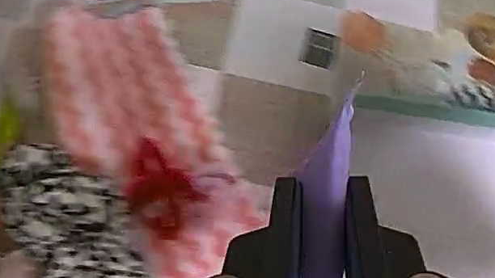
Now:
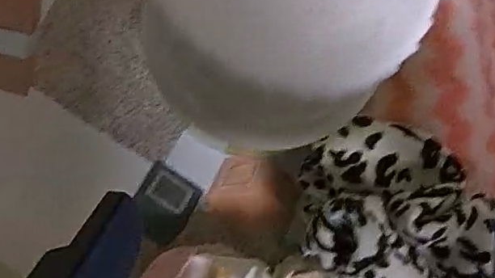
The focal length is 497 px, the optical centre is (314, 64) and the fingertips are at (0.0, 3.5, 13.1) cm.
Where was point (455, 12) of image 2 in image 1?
[66, 69]
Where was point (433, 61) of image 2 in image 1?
[62, 101]
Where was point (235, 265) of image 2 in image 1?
out of view
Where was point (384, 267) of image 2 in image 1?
[26, 225]
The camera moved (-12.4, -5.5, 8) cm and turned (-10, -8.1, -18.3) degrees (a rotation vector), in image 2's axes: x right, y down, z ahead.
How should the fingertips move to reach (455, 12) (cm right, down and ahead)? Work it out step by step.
In image 1: (66, 69)
Lens distortion: too large to triangulate
Estimated depth ≈ 15.4 cm
Right of the camera ≈ 4.5 cm
Down from the camera ≈ -1.7 cm
From the fingertips = (right, down, depth) - fingertips = (4.5, -1.7, 15.4) - (0.0, 3.5, 13.1) = (4.5, -5.2, 2.3) cm
Would the fingertips close on that exact spot? no
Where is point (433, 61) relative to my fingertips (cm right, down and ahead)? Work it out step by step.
In image 1: (62, 101)
Lens distortion: too large to triangulate
Estimated depth ≈ 15.3 cm
Right of the camera = (x - centre x) · depth / focal length = (433 - 314) · 15.3 / 497 = 3.7 cm
Down from the camera = (y - centre y) · depth / focal length = (61 - 64) · 15.3 / 497 = -0.1 cm
From the fingertips = (right, down, depth) - fingertips = (3.7, -0.1, 15.3) - (0.0, 3.5, 13.1) = (3.7, -3.6, 2.2) cm
Would the fingertips close on that exact spot? no
